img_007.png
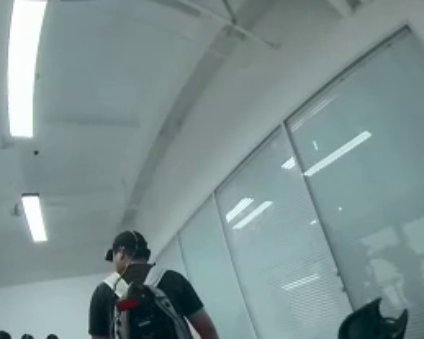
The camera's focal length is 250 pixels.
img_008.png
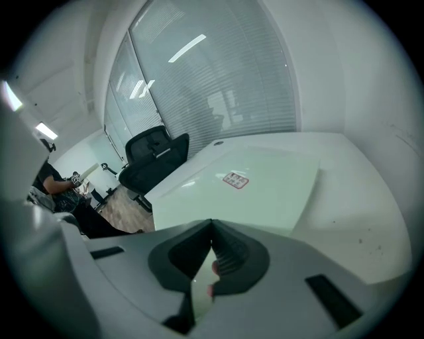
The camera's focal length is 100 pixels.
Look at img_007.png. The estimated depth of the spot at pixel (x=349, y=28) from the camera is 1.54 m.
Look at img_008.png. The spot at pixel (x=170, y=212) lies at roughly 0.27 m from the camera.
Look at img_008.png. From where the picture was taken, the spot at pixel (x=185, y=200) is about 0.29 m away.
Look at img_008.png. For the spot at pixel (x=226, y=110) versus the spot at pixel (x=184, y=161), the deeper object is the spot at pixel (x=184, y=161).
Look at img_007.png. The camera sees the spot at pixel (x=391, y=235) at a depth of 1.03 m.
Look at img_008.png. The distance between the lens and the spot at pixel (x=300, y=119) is 0.40 m.
